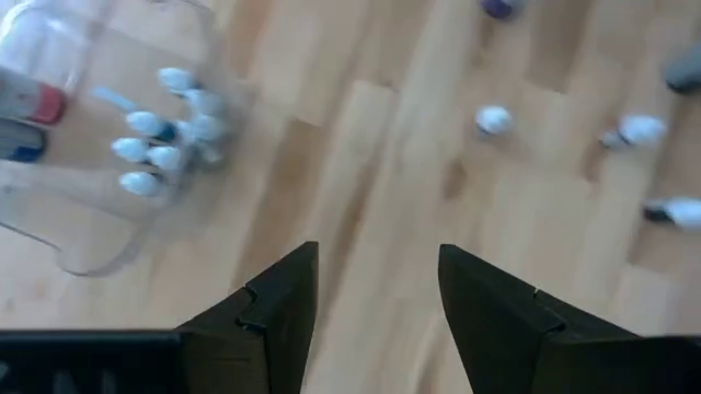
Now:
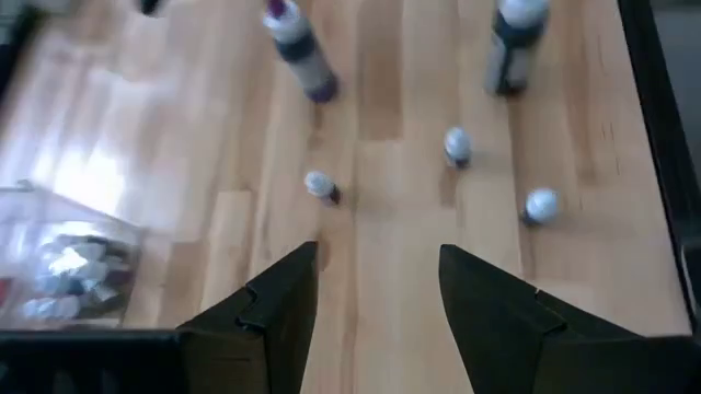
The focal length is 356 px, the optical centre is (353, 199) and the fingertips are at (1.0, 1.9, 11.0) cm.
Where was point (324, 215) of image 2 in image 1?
[468, 145]
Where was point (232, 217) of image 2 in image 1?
[367, 112]
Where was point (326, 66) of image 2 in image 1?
out of view
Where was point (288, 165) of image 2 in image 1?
[440, 77]
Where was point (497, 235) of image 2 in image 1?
[619, 219]
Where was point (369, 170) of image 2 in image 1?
[526, 115]
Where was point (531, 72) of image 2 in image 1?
out of view
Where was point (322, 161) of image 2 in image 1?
[480, 85]
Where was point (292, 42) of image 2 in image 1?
out of view
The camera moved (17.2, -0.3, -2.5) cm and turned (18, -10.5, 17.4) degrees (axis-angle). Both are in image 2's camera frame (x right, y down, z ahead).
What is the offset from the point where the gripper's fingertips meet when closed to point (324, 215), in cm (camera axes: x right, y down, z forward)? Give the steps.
Match in image 1: (468, 145)
Lens distortion: small
Without the rotation = (468, 145) rotated by (-18, 10.5, -17.4) degrees = (537, 212)
Disparity in x = 537 − 324 = 213 px
Pixels from centre = 537 − 353 = 184 px
Depth = (focal length × move right − pixels from centre × move ahead) / disparity = (356 × 17.2 − 184 × (-2.5)) / 213 = (6123.2 − (-460)) / 213 = 6583.2 / 213 = 30.9 cm
Right of the camera = (x − centre x) × depth / focal length = (324 − 353) × 30.9 / 356 = -2.5 cm
Down from the camera = (y − centre y) × depth / focal length = (215 − 199) × 30.9 / 356 = 1.4 cm
From the fingertips = (right, down, depth) − fingertips = (-2.5, 1.4, 30.9) − (1.0, 1.9, 11.0) = (-3.5, -0.5, 19.9) cm
Between the fingers? no
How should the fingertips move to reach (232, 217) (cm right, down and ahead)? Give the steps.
Match in image 1: (367, 112)
Lens distortion: small
Without the rotation = (367, 112) rotated by (-18, 10.5, -17.4) degrees = (422, 213)
Disparity in x = 422 − 232 = 190 px
Pixels from centre = 422 − 353 = 69 px
Depth = (focal length × move right − pixels from centre × move ahead) / disparity = (356 × 17.2 − 69 × (-2.5)) / 190 = (6123.2 − (-172.5)) / 190 = 6295.7 / 190 = 33.1 cm
Right of the camera = (x − centre x) × depth / focal length = (232 − 353) × 33.1 / 356 = -11.3 cm
Down from the camera = (y − centre y) × depth / focal length = (217 − 199) × 33.1 / 356 = 1.7 cm
From the fingertips = (right, down, depth) − fingertips = (-11.3, 1.7, 33.1) − (1.0, 1.9, 11.0) = (-12.3, -0.2, 22.1) cm
Between the fingers? no
